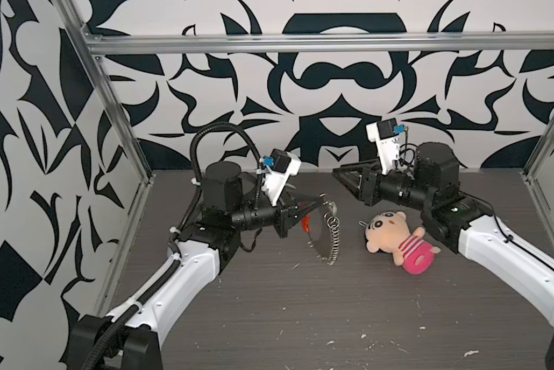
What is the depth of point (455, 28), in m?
0.955
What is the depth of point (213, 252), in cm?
60.3
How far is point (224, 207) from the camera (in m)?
0.648
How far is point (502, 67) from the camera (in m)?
1.035
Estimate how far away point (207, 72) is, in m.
1.040
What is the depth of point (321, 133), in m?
1.182
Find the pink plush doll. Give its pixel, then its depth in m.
(388, 231), 1.004 m
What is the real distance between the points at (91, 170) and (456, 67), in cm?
95.1
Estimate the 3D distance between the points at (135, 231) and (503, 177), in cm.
110.1
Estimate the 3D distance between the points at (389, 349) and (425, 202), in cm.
39.7
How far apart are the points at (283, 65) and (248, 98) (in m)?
0.141
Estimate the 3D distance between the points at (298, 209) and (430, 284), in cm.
42.0
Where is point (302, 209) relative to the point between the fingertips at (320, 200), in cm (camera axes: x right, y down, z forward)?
-3.6, 1.9, -0.9
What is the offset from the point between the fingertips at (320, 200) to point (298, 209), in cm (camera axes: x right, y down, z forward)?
-4.2, 1.8, -0.5
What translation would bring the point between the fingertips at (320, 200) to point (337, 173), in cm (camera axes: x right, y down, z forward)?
3.1, -5.0, -1.7
